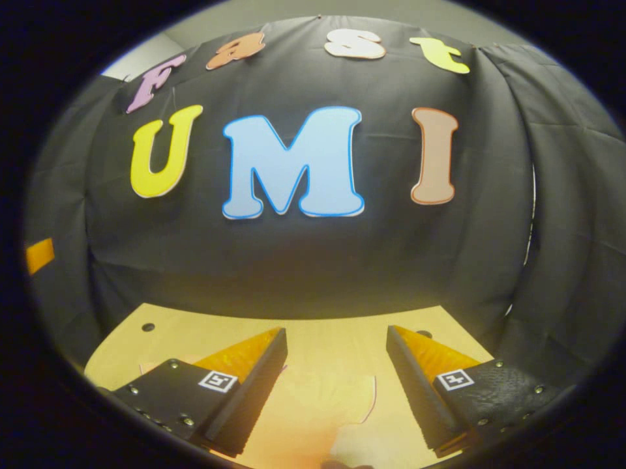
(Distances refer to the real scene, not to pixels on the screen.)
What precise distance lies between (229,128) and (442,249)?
725 mm

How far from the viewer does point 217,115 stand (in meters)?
0.464

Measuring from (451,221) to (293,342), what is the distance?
1.967 feet

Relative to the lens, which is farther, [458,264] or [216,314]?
[216,314]

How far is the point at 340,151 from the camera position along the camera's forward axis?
46.4cm

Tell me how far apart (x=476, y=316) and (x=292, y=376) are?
0.608 metres

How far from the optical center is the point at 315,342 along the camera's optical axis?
1.640ft

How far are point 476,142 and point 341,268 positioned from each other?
2.060ft

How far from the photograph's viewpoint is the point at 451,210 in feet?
1.652

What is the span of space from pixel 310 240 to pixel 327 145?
0.270 metres

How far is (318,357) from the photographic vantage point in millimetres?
436

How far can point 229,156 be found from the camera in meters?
0.482

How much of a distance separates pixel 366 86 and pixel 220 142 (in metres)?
0.436

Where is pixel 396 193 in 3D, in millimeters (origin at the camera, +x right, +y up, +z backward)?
(210, 120, -494)

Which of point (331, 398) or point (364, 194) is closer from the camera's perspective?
point (331, 398)

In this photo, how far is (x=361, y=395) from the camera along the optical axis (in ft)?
0.980

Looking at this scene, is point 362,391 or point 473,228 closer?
point 362,391

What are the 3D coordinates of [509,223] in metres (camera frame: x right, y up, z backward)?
(0.589, 0.044, -0.422)

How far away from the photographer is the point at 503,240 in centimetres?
43.6

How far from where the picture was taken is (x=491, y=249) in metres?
0.461

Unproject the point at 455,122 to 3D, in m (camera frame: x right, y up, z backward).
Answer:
(0.419, 0.399, -0.440)
